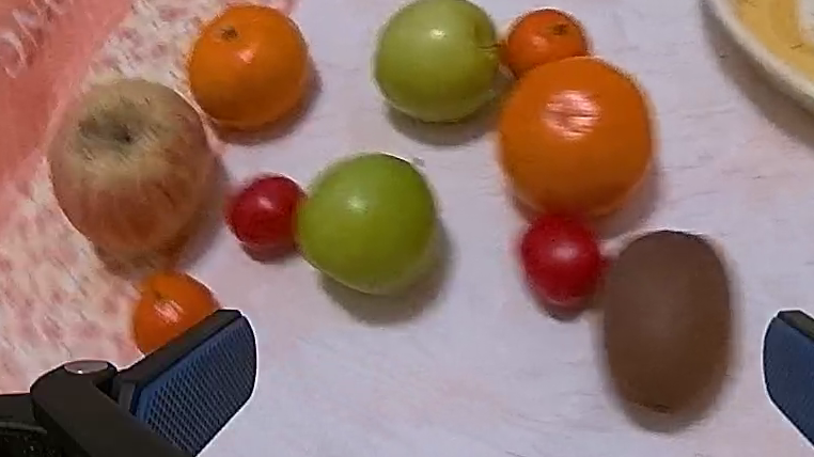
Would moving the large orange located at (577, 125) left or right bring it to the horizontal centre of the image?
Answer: left
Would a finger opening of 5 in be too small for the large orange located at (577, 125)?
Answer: no
